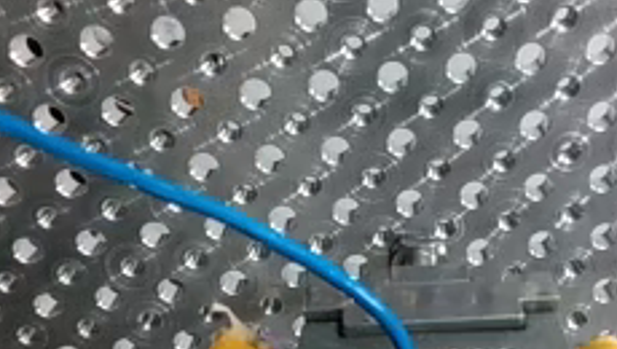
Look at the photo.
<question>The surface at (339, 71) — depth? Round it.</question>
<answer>Around 24 centimetres.</answer>
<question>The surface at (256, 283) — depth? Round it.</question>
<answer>Around 26 centimetres.</answer>
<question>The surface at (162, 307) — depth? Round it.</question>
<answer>Around 27 centimetres.</answer>
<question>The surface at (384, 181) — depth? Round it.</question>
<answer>Around 25 centimetres.</answer>
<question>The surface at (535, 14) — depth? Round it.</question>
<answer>Around 23 centimetres.</answer>
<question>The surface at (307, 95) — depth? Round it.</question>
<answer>Around 24 centimetres.</answer>
